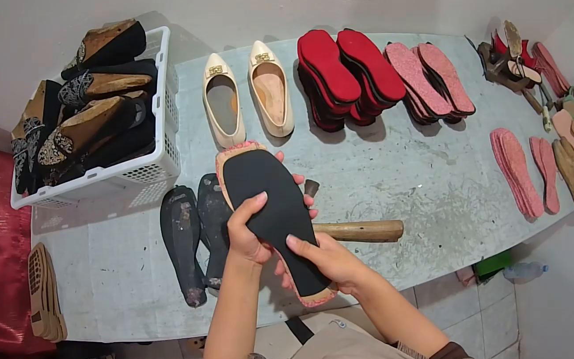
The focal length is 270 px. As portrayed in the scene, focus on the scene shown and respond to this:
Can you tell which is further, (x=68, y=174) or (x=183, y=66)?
(x=183, y=66)

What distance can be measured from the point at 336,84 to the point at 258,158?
0.782ft

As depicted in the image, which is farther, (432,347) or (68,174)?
(68,174)

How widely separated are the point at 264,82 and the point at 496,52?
30.80 inches

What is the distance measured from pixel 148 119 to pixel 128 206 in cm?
22.2

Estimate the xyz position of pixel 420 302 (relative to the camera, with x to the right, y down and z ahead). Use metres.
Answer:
(0.657, 0.595, 1.120)

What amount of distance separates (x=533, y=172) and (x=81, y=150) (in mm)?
1113

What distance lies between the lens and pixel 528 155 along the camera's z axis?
572 mm

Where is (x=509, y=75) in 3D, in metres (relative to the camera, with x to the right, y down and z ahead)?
(0.721, -0.365, 0.623)

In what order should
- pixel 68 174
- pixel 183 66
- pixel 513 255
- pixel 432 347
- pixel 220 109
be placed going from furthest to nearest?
pixel 513 255
pixel 183 66
pixel 220 109
pixel 68 174
pixel 432 347

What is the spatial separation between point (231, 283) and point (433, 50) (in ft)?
2.41

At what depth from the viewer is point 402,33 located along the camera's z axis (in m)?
0.70

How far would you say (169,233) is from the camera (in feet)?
1.66

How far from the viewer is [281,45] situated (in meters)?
0.70

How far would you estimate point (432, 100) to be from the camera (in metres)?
0.54

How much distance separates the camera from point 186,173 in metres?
0.57

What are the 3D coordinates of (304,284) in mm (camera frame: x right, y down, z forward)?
(23, 138, 341)

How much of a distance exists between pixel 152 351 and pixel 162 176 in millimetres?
1038

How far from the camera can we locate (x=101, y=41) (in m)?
0.42

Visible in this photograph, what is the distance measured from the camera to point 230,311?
12.84 inches

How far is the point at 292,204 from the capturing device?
0.33 metres

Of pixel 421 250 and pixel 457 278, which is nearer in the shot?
pixel 421 250

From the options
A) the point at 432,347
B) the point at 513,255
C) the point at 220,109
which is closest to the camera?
the point at 432,347
